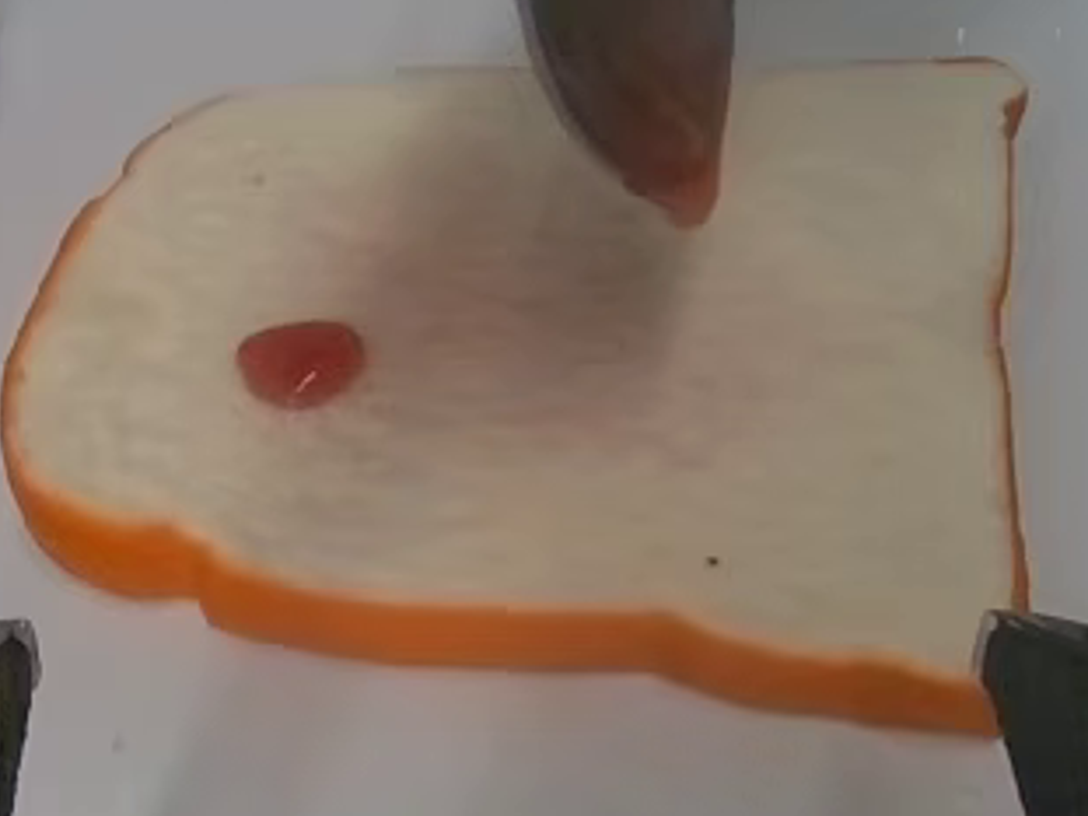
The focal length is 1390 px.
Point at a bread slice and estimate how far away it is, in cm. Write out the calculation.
Location: (701, 460)
Opposite edges: (5, 397), (1005, 397)
Apparent size = 1005 − 5 = 1000 px
Real size ≈ 13.5 cm
Depth = focal length × real size ÷ apparent size = 1390 × 13.5 ÷ 1000 = 18.8 cm
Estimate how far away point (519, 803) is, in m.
0.162
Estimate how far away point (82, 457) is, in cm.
18.8
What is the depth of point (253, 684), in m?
0.177
